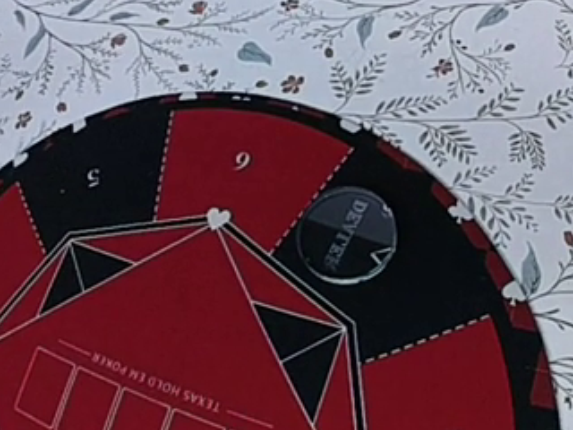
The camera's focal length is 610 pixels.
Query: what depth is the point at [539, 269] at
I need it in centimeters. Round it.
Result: 33 cm.
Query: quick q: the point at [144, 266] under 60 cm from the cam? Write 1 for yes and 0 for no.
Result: 1
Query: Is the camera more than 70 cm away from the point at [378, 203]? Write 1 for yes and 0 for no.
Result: 0
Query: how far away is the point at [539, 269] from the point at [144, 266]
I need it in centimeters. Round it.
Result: They're about 25 cm apart.
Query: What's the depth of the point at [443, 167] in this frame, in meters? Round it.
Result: Its depth is about 0.37 m.
